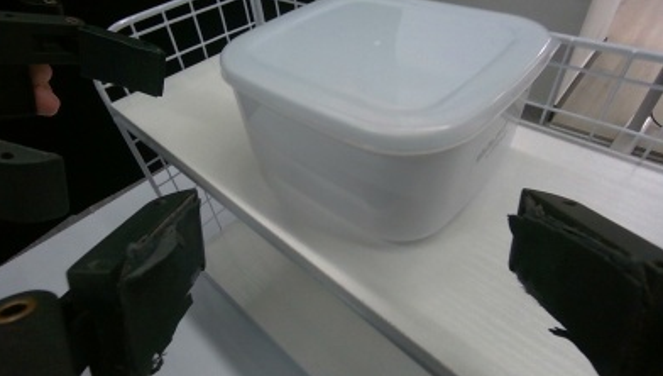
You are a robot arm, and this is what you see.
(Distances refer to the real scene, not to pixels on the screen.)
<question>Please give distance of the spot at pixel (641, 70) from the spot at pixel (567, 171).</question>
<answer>2118 millimeters</answer>
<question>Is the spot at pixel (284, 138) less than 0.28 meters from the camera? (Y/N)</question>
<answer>Y</answer>
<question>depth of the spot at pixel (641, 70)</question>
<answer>1733 millimeters</answer>
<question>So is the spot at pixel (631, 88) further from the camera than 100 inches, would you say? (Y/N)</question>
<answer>N</answer>
